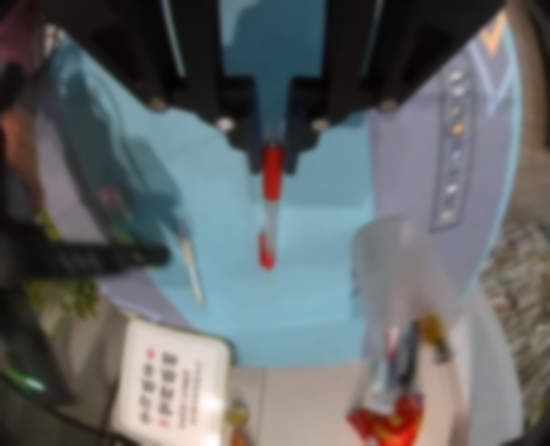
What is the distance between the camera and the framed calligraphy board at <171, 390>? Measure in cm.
~25.5 cm
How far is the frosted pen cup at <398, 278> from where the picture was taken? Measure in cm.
~12.5 cm
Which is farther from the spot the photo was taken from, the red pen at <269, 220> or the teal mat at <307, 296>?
the teal mat
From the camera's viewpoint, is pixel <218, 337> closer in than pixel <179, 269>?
nope
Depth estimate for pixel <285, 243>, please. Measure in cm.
~19.3 cm
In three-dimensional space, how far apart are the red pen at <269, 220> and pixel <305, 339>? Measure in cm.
~23.4 cm
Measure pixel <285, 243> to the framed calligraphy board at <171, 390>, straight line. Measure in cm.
~31.6 cm
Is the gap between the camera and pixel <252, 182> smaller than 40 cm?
yep
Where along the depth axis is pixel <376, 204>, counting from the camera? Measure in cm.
~16.5 cm
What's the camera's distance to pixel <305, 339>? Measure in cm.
~29.9 cm
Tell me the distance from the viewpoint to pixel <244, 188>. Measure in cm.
~16.4 cm
